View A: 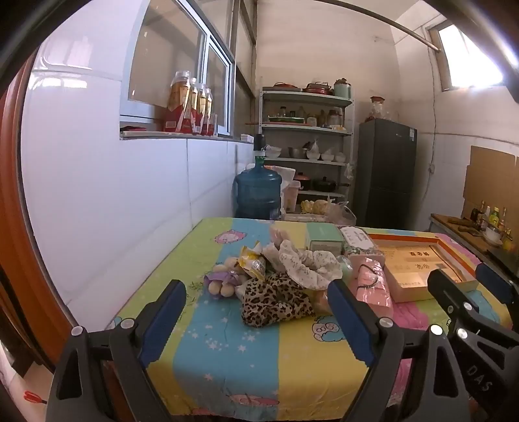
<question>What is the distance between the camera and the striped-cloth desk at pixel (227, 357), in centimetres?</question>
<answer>Its depth is about 20 cm.</answer>
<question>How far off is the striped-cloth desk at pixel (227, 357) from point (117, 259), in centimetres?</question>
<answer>Around 22 cm.</answer>
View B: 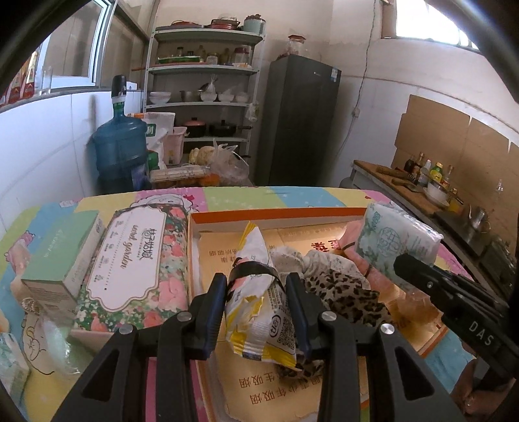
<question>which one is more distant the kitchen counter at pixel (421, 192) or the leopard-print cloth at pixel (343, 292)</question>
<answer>I think the kitchen counter.</answer>
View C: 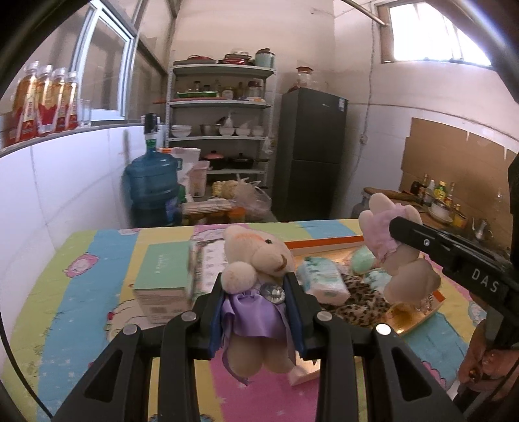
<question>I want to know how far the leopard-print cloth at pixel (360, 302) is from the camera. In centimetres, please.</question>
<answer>About 22 cm from the camera.</answer>
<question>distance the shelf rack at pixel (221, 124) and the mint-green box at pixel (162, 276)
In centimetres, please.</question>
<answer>Estimated: 200 cm.</answer>
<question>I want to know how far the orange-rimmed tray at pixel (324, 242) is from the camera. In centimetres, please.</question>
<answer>It's about 37 cm away.</answer>
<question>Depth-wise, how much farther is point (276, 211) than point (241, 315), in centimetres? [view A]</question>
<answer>90 cm farther.</answer>
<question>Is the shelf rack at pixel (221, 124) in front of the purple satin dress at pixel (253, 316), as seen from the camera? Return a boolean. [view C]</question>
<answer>False</answer>
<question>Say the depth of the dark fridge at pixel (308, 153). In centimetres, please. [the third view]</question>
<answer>It's about 179 cm away.</answer>
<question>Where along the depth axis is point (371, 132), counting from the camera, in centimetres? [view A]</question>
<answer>Estimated at 164 cm.</answer>
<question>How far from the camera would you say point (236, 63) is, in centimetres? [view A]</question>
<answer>It's about 105 cm away.</answer>
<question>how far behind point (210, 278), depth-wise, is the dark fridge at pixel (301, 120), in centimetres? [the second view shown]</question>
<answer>Estimated 141 cm.</answer>
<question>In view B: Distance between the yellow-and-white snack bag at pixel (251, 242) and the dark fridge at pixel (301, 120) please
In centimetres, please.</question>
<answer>Somewhere around 179 cm.</answer>
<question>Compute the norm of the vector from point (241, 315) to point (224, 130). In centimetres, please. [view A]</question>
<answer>Around 118 cm.</answer>
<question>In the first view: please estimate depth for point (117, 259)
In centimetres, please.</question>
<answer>Somewhere near 26 cm.</answer>
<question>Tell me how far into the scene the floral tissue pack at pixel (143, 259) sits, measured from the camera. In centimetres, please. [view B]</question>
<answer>Approximately 12 cm.</answer>
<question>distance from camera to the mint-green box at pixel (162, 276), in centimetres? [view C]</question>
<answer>Depth: 20 cm.</answer>
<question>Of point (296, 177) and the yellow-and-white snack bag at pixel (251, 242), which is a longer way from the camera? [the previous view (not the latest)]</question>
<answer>Point (296, 177), I'd say.</answer>
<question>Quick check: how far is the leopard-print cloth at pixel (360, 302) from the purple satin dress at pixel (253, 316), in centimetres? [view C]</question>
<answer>It comes to 20 cm.</answer>
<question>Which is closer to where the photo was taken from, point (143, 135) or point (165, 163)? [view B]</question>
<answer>It looks like point (143, 135) is nearer.</answer>
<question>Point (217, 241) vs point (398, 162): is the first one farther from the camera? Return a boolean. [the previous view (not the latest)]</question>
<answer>False</answer>
